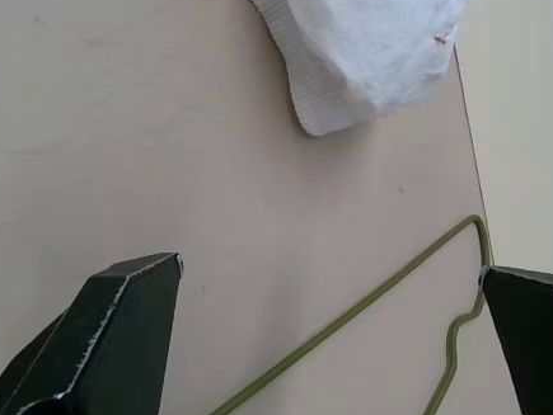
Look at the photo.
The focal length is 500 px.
Kindly provide the distance between the point at (121, 338) and the point at (439, 386). Report lengths in metres. Format: JSON
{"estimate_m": 0.177}
Kindly provide the distance between the point at (117, 303) and the point at (286, 173). Report lengths in metres. Format: JSON
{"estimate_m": 0.116}
Kindly provide the distance between the point at (303, 196) and the point at (137, 338). Report lengths in metres. Format: JSON
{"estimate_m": 0.114}
Depth estimate for the point at (286, 173), please. Report lengths in metres. Format: JSON
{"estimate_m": 0.180}
